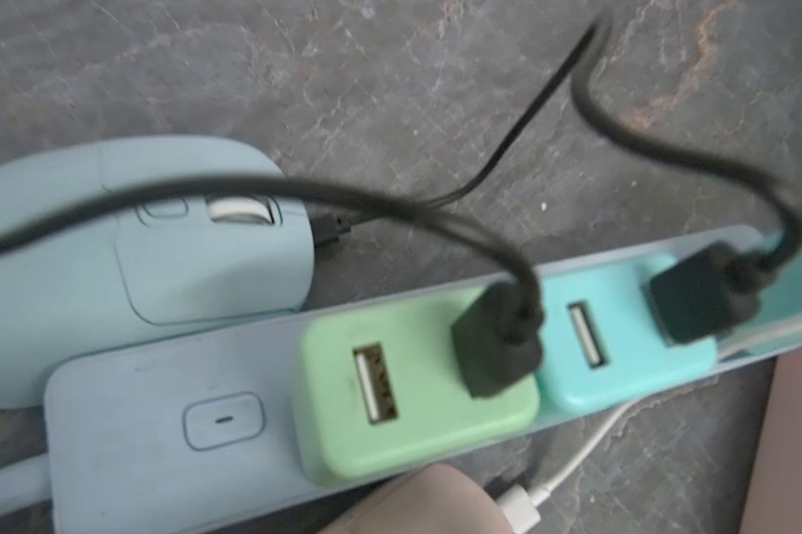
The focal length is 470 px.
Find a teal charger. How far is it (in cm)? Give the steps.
Position in the image: (609, 359)
Endpoints: (604, 265), (635, 397)
Apparent size = sqrt((635 - 604)^2 + (397 - 265)^2) = 136 px
True size ≈ 2.5 cm
Distance = focal length * true size / apparent size = 470 * 2.5 / 136 = 8.6 cm
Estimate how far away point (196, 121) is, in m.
0.168
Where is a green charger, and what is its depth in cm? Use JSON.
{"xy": [385, 405], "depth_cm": 7.7}
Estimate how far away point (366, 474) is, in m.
0.075
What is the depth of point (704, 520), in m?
0.164
